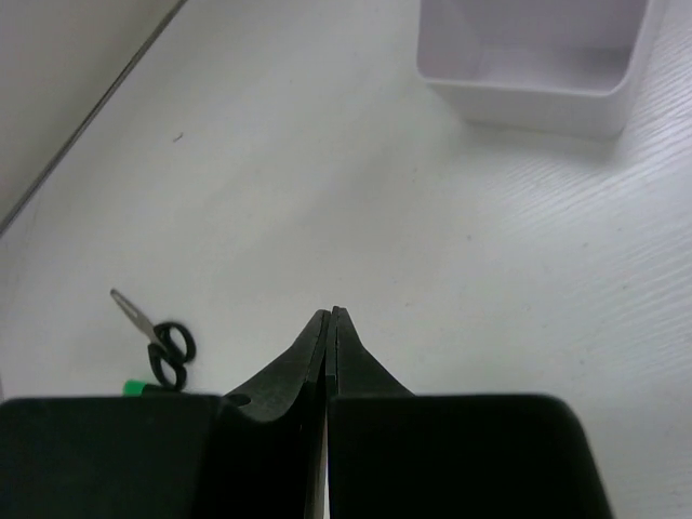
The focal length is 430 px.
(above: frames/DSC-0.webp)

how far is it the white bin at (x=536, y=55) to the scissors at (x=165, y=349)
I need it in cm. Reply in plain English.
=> The direct distance between the white bin at (x=536, y=55) and the scissors at (x=165, y=349) works out to 38.7 centimetres.
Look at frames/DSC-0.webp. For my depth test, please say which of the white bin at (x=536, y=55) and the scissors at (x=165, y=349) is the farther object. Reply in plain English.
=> When the white bin at (x=536, y=55) and the scissors at (x=165, y=349) are compared by camera distance, the farther is the scissors.
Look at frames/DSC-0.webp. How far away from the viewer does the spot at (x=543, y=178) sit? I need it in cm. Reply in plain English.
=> The photo places the spot at (x=543, y=178) at a depth of 24.4 centimetres.
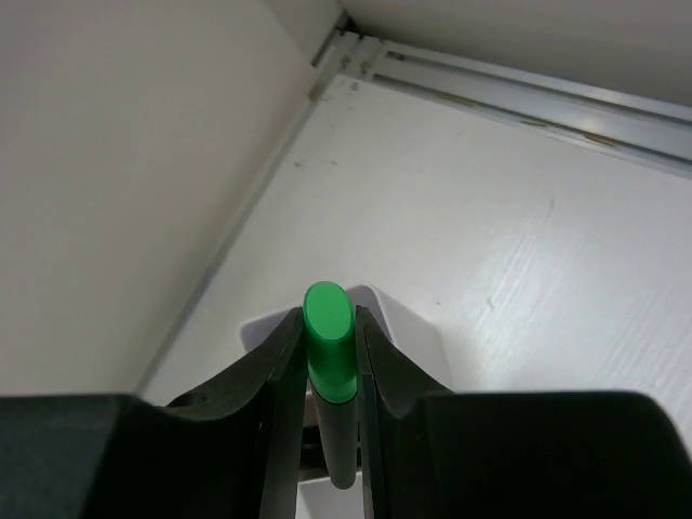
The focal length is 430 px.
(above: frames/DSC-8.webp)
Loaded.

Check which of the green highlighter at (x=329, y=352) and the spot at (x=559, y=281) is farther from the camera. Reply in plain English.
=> As for the green highlighter at (x=329, y=352) and the spot at (x=559, y=281), the farther away is the spot at (x=559, y=281).
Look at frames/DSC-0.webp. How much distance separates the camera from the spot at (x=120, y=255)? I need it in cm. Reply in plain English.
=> The scene depth at the spot at (x=120, y=255) is 47.1 centimetres.
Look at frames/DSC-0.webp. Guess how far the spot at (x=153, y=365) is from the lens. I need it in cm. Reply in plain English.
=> The distance from the camera to the spot at (x=153, y=365) is 42.1 centimetres.
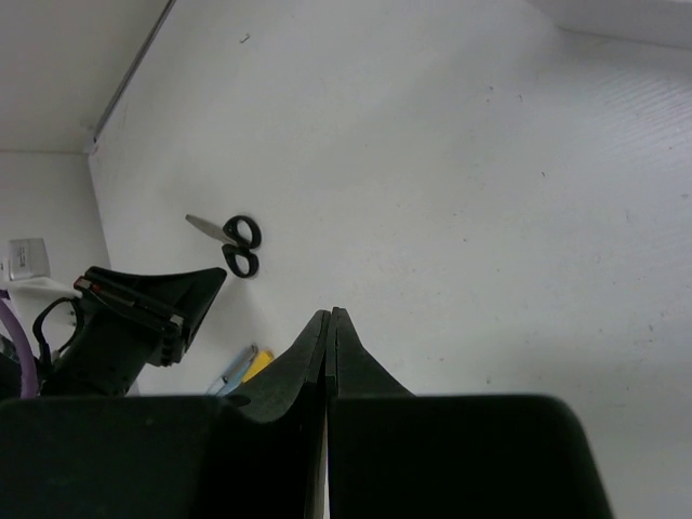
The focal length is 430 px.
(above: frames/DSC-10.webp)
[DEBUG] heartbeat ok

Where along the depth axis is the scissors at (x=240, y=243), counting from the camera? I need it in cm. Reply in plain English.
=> The range from the camera to the scissors at (x=240, y=243) is 43.5 centimetres.
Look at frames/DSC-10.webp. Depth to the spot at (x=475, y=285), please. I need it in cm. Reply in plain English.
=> The spot at (x=475, y=285) has a depth from the camera of 26.7 centimetres.
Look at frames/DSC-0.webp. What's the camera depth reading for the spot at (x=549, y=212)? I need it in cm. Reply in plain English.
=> Measured from the camera, the spot at (x=549, y=212) is 24.2 centimetres away.
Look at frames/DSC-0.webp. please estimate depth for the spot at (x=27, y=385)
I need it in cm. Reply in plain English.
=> The distance between the lens and the spot at (x=27, y=385) is 58.8 centimetres.
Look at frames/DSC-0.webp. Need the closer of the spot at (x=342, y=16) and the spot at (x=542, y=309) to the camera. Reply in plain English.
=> Comparing the spot at (x=342, y=16) with the spot at (x=542, y=309), the nearer to the camera is the spot at (x=542, y=309).
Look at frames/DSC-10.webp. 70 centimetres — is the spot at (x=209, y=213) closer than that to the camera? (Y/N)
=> Y
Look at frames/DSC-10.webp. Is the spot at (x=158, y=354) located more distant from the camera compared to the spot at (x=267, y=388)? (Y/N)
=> Y
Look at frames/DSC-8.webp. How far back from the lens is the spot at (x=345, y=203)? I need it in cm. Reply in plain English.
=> From the look of it, the spot at (x=345, y=203) is 41.8 centimetres from the camera.
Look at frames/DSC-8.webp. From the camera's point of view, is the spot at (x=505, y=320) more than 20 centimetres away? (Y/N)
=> Y
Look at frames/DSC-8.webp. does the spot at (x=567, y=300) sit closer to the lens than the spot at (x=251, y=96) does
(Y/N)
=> Y
